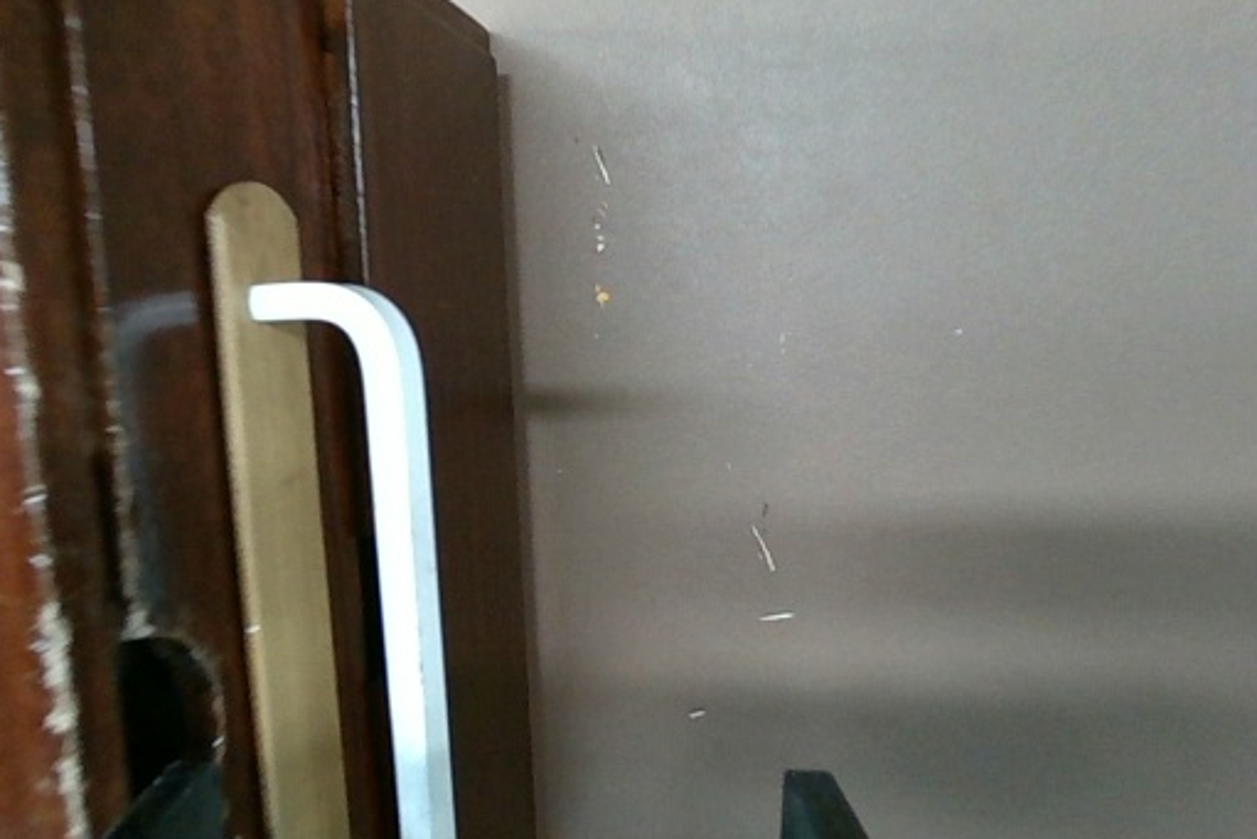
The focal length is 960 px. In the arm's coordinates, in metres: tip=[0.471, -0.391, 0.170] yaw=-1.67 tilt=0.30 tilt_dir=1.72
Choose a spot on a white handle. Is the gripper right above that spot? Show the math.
White handle: at (407, 643)
Going straight down, the gripper lands at: (682, 527)
Gap right in the picture ≈ -0.029 m
Gap up in the picture ≈ 0.016 m (measured in the arm's xy plane; from this camera angle, the point appears below the landing spot)
Picture right, in the arm's axes = (cos(yaw), sin(yaw)) = (cos(-1.67), sin(-1.67)) = (-0.099, -0.995)
Picture up, in the arm's axes = (-sin(yaw), cos(yaw)) = (0.995, -0.099)
Move = gap right * picture right + gap up * picture up = -0.029 * (-0.099, -0.995) + 0.016 * (0.995, -0.099) = (0.019, 0.027) m
Target = tip + move = (0.471, -0.391) + (0.019, 0.027) = (0.490, -0.364) m
Distance to move = sqrt(0.019^2 + 0.027^2) = 0.033 m
Lined up (within 0.02 m)? 0.033 >= 0.02, so no
